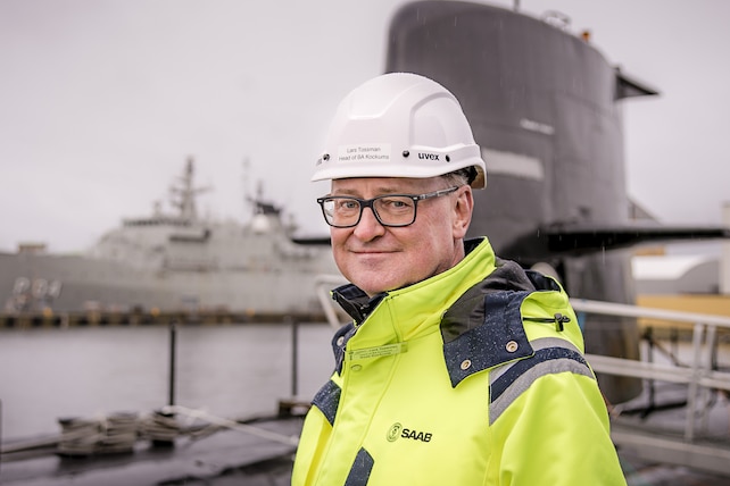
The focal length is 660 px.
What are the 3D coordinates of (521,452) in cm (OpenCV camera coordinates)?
(25, 34, 110)

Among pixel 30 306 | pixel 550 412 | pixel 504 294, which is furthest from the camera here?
pixel 30 306

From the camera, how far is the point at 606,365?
18.0 ft

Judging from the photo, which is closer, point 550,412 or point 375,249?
point 550,412

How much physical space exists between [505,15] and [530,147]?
110cm

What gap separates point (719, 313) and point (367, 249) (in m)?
30.3

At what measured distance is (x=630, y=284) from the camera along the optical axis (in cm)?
702

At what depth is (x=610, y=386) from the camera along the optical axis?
614cm

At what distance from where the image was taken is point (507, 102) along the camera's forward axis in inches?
219

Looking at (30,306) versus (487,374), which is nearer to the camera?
(487,374)

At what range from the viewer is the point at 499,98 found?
553 cm

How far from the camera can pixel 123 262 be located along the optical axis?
38403 millimetres

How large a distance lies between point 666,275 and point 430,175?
43.7m

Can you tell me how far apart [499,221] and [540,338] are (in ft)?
14.1

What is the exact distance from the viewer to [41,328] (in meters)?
35.3

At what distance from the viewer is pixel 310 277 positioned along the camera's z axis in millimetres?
43929

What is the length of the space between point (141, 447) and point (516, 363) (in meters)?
5.06

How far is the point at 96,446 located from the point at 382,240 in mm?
4630

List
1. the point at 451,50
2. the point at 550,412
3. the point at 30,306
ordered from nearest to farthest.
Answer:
the point at 550,412
the point at 451,50
the point at 30,306

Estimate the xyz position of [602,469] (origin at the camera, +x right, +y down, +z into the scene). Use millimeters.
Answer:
(387, 371, 1105)

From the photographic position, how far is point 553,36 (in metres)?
5.91

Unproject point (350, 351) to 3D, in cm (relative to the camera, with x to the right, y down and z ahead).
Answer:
(-3, 24, 148)

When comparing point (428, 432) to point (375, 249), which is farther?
point (375, 249)
